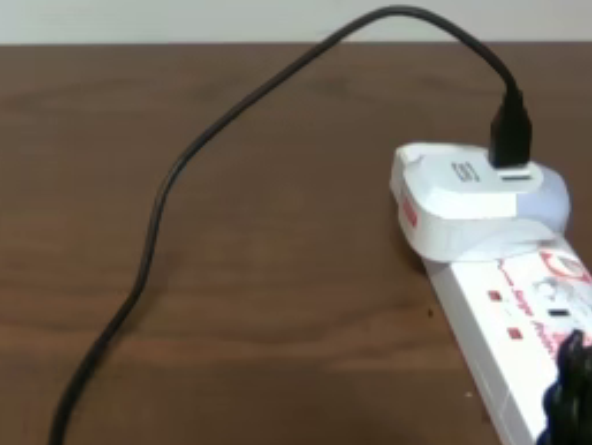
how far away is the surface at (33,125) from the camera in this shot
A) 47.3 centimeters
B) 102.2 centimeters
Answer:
A)
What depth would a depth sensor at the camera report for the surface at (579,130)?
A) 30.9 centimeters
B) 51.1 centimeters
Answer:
B)
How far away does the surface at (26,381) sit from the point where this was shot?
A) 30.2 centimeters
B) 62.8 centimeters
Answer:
A)
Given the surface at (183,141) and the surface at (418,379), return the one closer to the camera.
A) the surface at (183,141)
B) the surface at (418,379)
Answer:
B)
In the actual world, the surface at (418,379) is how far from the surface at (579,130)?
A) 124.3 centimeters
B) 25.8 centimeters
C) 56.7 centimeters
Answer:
B)
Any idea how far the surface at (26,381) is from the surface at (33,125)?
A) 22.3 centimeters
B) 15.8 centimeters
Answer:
A)
